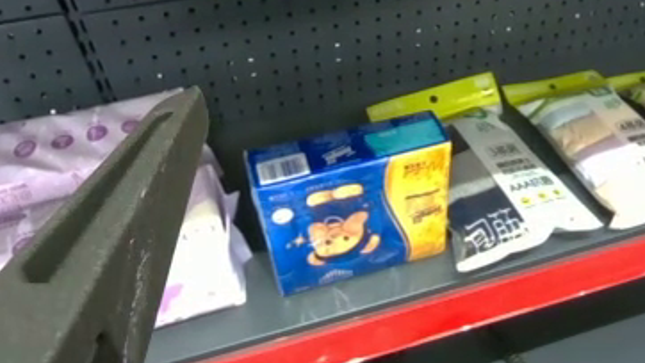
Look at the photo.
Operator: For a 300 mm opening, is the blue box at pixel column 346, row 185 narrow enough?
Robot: yes
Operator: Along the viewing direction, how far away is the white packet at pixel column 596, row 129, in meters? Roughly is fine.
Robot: 0.65 m
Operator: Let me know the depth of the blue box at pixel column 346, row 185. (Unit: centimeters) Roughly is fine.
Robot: 46 cm
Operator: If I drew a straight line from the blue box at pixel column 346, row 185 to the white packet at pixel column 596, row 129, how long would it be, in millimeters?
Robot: 328 mm
